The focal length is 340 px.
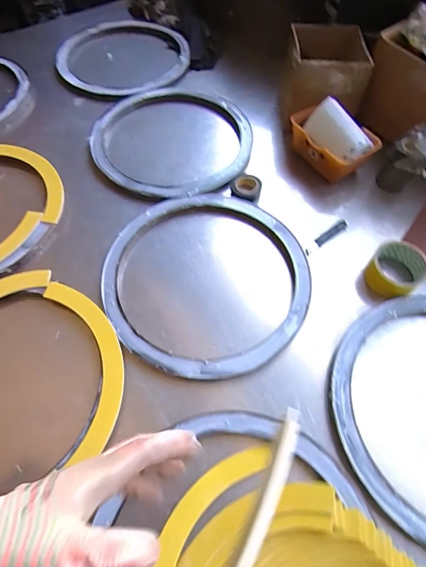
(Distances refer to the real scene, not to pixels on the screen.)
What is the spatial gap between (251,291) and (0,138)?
0.645m

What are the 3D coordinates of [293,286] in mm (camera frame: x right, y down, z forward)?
(134, 6, 561)

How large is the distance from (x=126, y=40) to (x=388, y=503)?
114.5 centimetres

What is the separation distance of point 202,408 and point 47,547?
0.860 ft

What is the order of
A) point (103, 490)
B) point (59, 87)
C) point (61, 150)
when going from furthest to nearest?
point (59, 87), point (61, 150), point (103, 490)

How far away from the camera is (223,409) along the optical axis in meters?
0.454

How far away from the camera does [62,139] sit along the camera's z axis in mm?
740

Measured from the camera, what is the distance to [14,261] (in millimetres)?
558

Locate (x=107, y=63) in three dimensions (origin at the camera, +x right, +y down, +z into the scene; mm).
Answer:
(-277, -581, 893)

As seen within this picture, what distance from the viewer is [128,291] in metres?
0.551

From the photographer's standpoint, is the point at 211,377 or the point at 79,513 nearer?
the point at 79,513

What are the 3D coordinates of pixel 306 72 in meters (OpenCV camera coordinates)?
(0.178, -0.402, 0.646)

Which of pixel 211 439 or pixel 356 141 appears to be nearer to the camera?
pixel 211 439

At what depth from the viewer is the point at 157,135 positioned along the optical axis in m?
0.748

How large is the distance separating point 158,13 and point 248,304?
0.900m

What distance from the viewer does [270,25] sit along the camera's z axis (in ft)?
2.687

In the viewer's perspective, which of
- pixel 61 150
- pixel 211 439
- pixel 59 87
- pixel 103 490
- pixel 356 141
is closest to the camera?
pixel 103 490

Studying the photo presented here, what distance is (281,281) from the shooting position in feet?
1.866

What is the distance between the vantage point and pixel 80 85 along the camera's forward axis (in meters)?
0.808

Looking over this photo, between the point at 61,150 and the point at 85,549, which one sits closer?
the point at 85,549

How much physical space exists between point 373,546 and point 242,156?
64.6 centimetres

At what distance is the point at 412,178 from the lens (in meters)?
0.646

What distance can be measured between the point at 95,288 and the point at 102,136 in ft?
1.187
